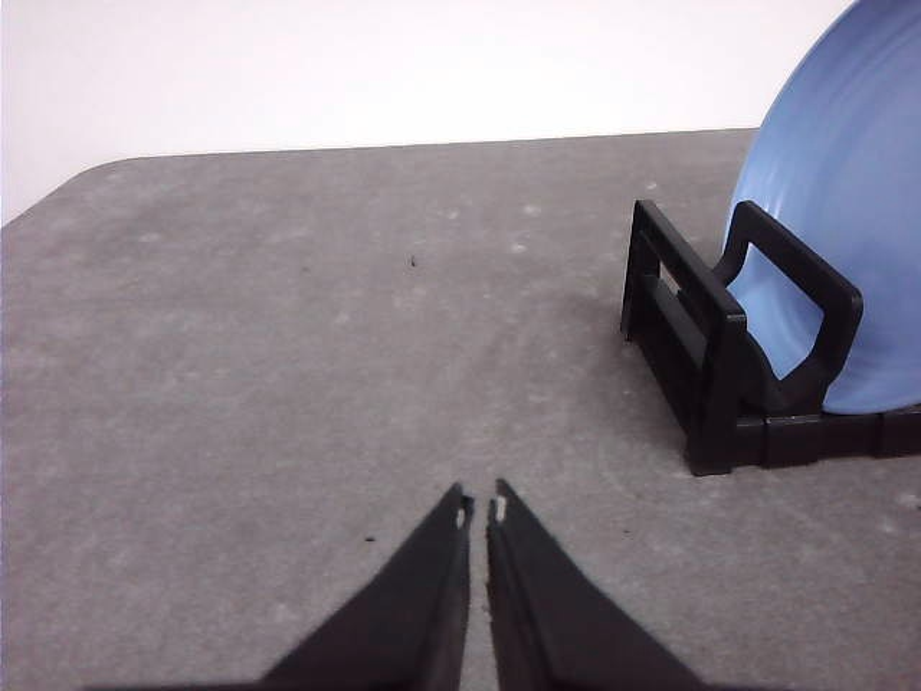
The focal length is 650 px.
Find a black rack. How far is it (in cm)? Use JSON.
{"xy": [743, 416], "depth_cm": 27.8}
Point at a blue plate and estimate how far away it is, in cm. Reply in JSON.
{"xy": [832, 164], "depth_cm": 33.9}
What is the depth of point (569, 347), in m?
0.37
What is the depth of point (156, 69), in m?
0.65
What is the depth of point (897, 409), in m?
0.27
